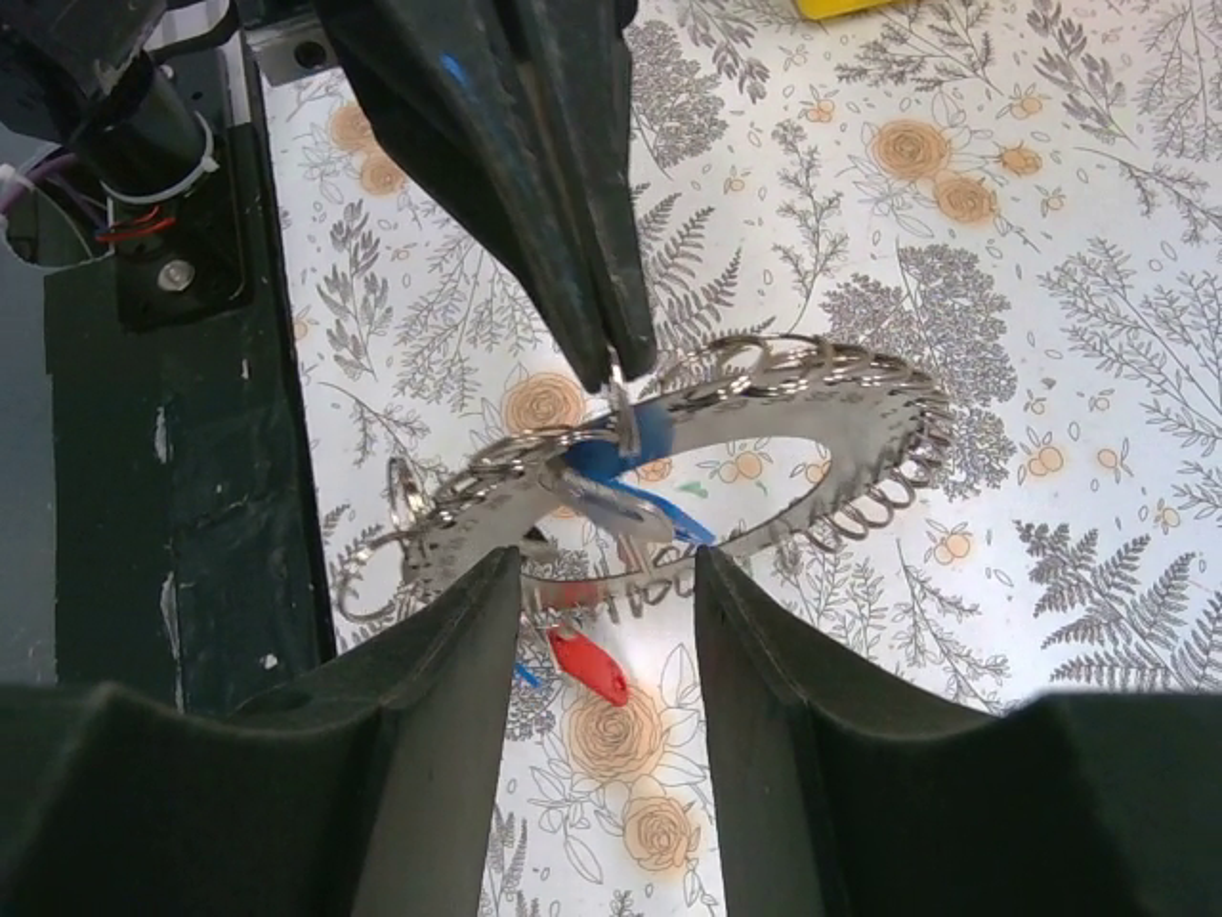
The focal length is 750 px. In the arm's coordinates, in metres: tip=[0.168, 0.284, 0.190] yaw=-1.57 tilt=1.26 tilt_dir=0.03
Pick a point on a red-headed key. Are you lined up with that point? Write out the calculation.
Red-headed key: at (583, 660)
Going straight down, the gripper lands at: (641, 674)
Offset right in the image ≈ -0.024 m
Offset up in the image ≈ 0.006 m
Image right, in the arm's axes = (cos(yaw), sin(yaw)) = (cos(-1.57), sin(-1.57)) = (0.001, -1.000)
Image up, in the arm's axes = (-sin(yaw), cos(yaw)) = (1.000, 0.001)
Move = offset right × image right + offset up × image up = -0.024 × (0.001, -1.000) + 0.006 × (1.000, 0.001) = (0.006, 0.024) m
Target = tip + move = (0.168, 0.284) + (0.006, 0.024) = (0.174, 0.308) m
Distance to move = √(0.006² + 0.024²) = 0.025 m
Lined up (within 0.02 m)? 0.025 ≥ 0.02, so no
